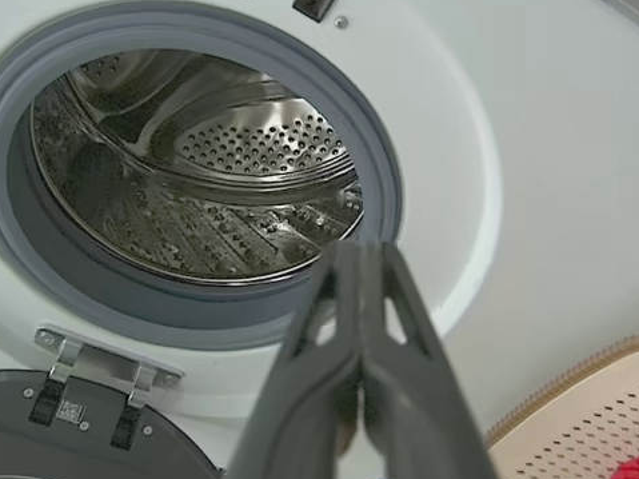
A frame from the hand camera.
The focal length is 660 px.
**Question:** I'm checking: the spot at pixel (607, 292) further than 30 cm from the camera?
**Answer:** yes

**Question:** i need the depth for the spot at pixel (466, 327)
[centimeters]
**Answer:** 59.1

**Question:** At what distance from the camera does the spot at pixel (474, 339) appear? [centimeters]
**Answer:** 60.4

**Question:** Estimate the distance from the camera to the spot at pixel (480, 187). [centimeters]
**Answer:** 50.9

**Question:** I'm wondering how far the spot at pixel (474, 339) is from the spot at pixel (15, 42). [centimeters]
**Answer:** 44.1

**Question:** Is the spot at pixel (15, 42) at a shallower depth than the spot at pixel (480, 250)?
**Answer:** yes

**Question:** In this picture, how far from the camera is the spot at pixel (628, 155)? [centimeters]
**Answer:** 47.1

